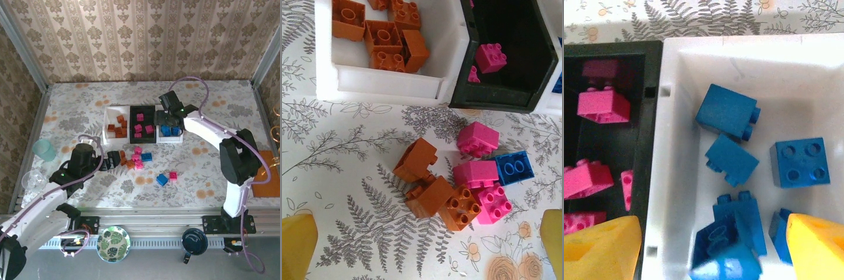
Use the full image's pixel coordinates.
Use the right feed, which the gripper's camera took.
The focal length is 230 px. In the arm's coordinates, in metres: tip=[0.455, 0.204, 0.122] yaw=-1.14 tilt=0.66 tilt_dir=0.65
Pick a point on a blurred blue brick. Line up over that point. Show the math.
Blurred blue brick: at (725, 265)
Spot straight below the gripper: (728, 210)
Offset right in the image ~ 0.001 m
Offset up in the image ~ -0.025 m
Image right, in the arm's axes = (cos(yaw), sin(yaw)) = (cos(-1.14), sin(-1.14)) = (0.418, -0.909)
Image up, in the arm's axes = (-sin(yaw), cos(yaw)) = (0.909, 0.418)
Move = offset right * image right + offset up * image up = 0.001 * (0.418, -0.909) + (-0.025) * (0.909, 0.418) = (-0.022, -0.011) m
Goal = tip + move = (0.455, 0.204) + (-0.022, -0.011) = (0.433, 0.193) m
Length of the move = sqrt((-0.022)**2 + (-0.011)**2) = 0.025 m
Lined up already (within 0.02 m)? 0.025 >= 0.02, so no
